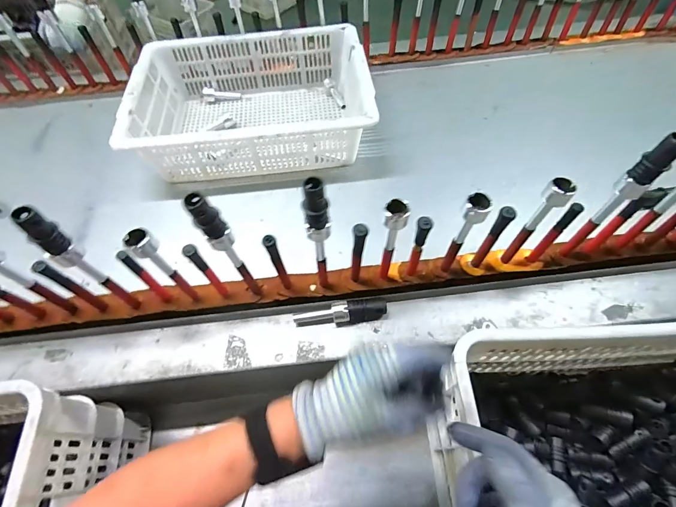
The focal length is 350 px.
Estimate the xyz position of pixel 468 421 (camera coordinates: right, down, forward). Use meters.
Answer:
(0.152, 0.195, 0.403)

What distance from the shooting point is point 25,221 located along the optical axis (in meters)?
0.38

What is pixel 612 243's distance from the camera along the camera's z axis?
2.009ft

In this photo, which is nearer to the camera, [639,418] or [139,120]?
[639,418]

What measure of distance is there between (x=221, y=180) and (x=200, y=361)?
414mm

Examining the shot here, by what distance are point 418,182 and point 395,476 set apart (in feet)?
1.92

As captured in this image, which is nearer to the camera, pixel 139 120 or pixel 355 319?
pixel 355 319

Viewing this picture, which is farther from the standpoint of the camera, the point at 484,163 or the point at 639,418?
the point at 484,163

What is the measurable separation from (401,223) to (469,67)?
2.420ft

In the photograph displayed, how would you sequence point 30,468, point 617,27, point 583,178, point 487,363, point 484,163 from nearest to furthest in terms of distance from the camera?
point 30,468, point 487,363, point 583,178, point 484,163, point 617,27

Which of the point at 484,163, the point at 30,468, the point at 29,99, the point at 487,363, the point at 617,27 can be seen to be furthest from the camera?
the point at 617,27

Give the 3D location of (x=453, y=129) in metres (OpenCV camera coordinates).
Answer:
(0.286, -0.305, 0.855)

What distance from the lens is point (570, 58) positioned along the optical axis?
959 millimetres

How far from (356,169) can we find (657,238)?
58.0 centimetres

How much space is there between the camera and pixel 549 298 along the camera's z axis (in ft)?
1.98

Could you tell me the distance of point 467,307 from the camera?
0.58 m

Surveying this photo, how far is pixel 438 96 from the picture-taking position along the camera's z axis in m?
0.91

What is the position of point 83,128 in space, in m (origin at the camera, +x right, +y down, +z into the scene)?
(-0.658, -0.322, 0.894)

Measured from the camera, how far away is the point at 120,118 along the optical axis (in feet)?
2.23

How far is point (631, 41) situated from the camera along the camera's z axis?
101.4 centimetres

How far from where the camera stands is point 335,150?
2.428 ft

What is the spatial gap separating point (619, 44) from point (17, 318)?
1.60 metres

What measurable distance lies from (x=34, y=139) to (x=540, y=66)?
133.5 centimetres
